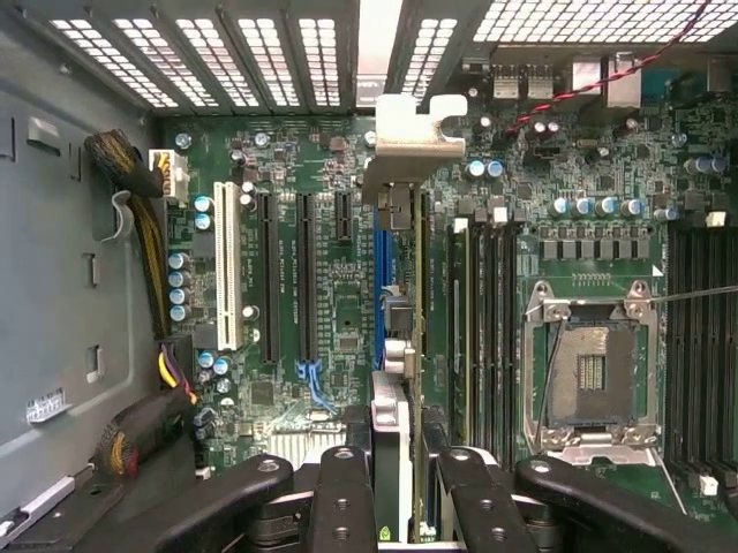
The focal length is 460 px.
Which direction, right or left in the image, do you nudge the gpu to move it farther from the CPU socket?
left
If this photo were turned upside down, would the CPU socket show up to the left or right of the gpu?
left
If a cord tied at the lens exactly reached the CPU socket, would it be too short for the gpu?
no
